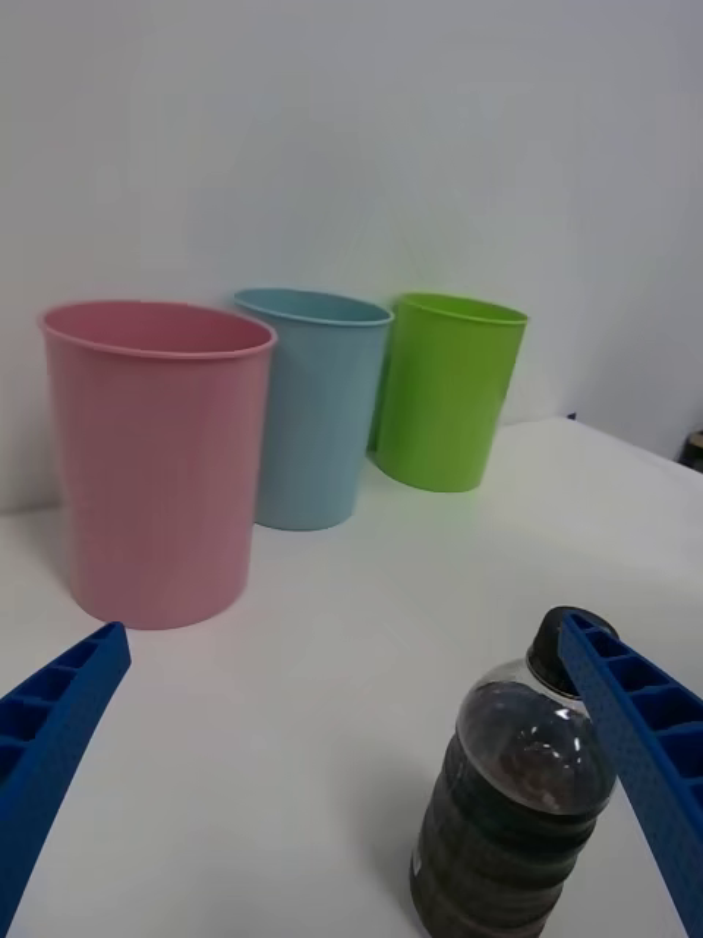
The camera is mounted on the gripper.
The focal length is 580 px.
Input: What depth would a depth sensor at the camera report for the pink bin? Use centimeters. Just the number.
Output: 37.9
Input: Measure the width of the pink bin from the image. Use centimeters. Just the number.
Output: 14.2
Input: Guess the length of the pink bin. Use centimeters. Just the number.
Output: 26.8
